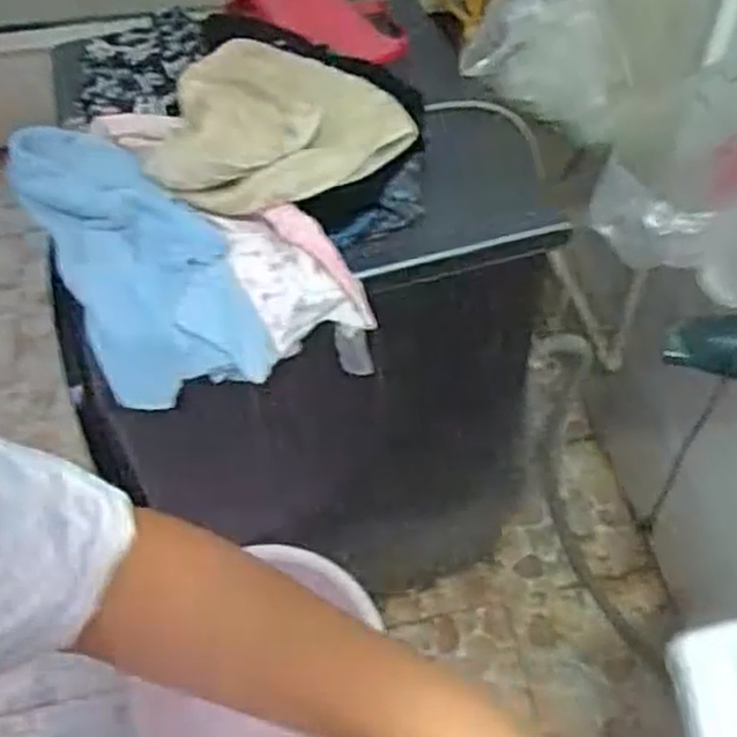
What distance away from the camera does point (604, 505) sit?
1.650m

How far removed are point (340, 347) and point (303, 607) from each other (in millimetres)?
574

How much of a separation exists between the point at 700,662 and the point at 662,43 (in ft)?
2.572

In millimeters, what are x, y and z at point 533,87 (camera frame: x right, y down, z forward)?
(231, -395, 1160)

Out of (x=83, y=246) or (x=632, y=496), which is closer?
(x=83, y=246)

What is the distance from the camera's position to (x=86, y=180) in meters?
0.943

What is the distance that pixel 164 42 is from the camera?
1.113 meters

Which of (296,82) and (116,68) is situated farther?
(116,68)

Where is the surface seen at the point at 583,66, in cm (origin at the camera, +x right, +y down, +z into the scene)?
(29.6, -41.6, 113.3)

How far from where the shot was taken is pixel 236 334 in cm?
87.9

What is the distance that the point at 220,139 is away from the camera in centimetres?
91.4

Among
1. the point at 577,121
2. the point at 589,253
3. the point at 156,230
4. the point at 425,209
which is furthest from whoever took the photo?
the point at 589,253

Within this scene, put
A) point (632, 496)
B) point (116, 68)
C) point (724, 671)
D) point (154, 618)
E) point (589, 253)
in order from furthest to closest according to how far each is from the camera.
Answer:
point (632, 496)
point (589, 253)
point (116, 68)
point (724, 671)
point (154, 618)

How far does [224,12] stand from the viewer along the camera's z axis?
115.7 centimetres

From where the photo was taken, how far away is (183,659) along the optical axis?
373 millimetres

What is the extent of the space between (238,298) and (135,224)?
0.453 ft

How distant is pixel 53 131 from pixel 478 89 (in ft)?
1.862

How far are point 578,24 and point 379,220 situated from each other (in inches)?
17.21

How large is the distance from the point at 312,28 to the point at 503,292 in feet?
1.540

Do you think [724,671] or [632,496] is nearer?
[724,671]

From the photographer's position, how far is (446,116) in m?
1.105

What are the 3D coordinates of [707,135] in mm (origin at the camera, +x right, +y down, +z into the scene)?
(342, -235, 826)

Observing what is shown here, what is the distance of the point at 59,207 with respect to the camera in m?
0.947
